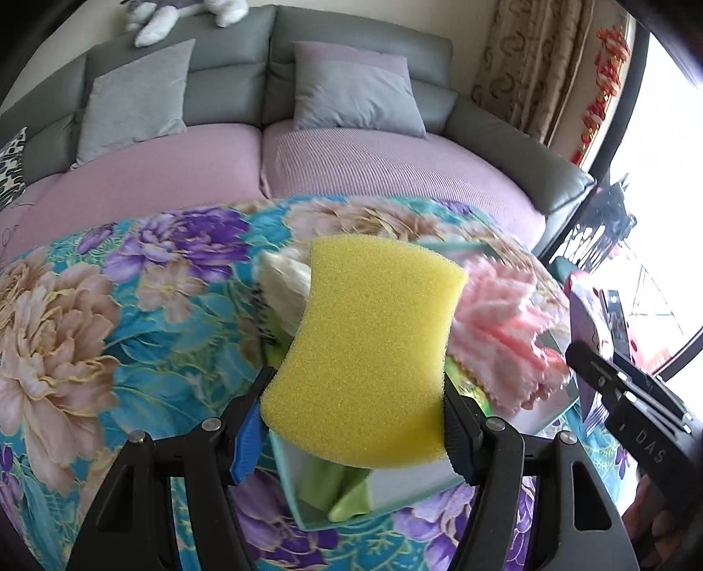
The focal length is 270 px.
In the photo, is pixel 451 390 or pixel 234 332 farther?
pixel 234 332

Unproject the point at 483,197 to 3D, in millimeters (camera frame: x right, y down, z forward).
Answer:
(311, -244, 540)

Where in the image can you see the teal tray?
[290, 479]

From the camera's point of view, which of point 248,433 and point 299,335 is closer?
point 248,433

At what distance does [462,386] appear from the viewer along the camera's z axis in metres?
0.192

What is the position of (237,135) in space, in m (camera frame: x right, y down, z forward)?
(-0.303, -0.450, 0.577)

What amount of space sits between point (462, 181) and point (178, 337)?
2.029 feet

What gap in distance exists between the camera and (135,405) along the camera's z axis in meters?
0.157

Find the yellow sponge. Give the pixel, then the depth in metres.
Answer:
(374,352), 0.096 metres

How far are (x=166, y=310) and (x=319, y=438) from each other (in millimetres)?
216

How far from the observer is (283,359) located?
0.188 metres

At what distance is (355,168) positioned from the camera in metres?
0.474

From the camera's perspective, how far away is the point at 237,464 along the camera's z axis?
65mm

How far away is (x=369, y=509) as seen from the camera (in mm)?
139

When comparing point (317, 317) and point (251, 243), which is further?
point (251, 243)

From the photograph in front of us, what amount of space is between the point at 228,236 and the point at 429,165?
1.578 feet

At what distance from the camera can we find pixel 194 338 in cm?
20.8

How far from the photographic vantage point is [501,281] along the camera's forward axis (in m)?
0.251

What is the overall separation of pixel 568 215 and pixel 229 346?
1027 millimetres
